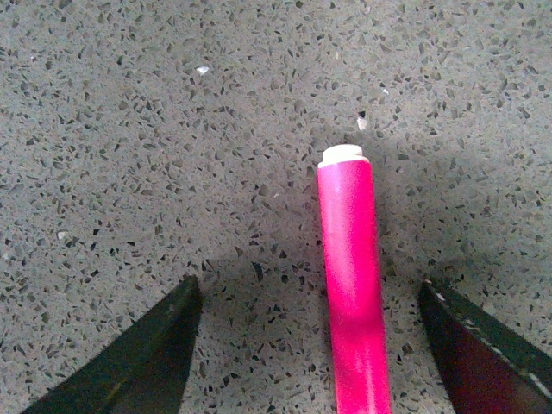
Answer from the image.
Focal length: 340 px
Compute the depth of the surface at (443, 28) in camera coordinates. Report lengths in centimetres. Number only.

10.9

Compute the depth of the surface at (191, 297) in camera coordinates. Report lengths in centimetres. Number only.

9.3

Compute the depth of the surface at (410, 291) in camera coordinates. Report lengths in centimetres. Number only.

10.1

Compute the depth of the surface at (482, 222) in camera coordinates. Report lengths in centimetres. Number only.

10.3

Compute the depth of the surface at (511, 219) in camera coordinates. Report lengths in centimetres. Number only.

10.3

Compute the depth of the surface at (2, 149) in camera coordinates. Report lengths in centimetres. Number only.

10.7

What's the range from the camera to the surface at (458, 188)? Report lengths in centimetres. Number only.

10.4

